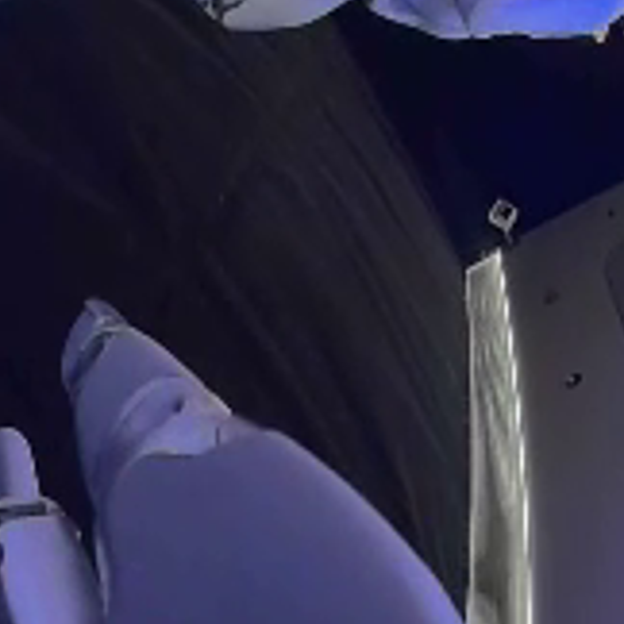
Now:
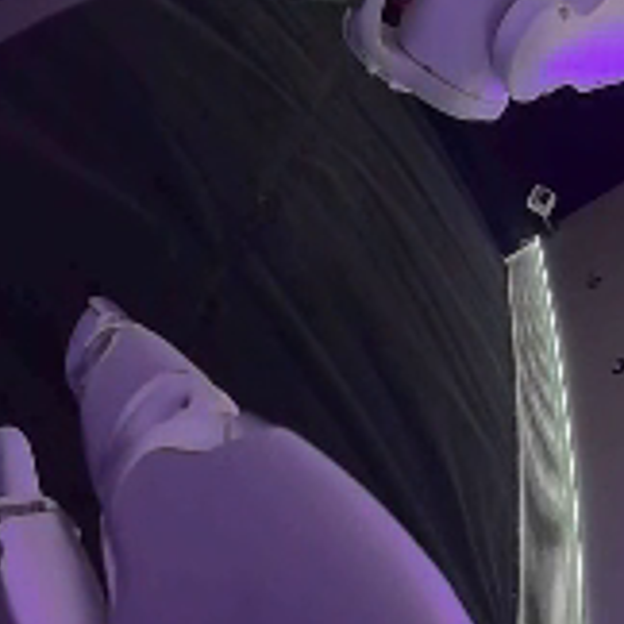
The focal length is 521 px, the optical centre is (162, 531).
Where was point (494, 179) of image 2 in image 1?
[458, 189]
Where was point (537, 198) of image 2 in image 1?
[499, 213]
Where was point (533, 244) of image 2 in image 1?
[493, 257]
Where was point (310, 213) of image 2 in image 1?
[269, 214]
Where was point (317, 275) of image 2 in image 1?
[274, 276]
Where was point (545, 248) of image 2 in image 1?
[504, 262]
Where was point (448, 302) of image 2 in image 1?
[406, 309]
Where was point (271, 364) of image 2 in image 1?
[224, 362]
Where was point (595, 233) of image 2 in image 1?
[554, 249]
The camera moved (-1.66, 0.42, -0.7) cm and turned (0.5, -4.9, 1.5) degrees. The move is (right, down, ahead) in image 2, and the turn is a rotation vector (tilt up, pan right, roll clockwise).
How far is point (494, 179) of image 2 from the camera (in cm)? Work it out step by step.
Match in image 1: (458, 189)
Lens distortion: too large to triangulate
Depth ≈ 247.2 cm
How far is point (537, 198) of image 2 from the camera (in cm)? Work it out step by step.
Match in image 1: (499, 213)
Lens distortion: too large to triangulate
Depth ≈ 239.4 cm
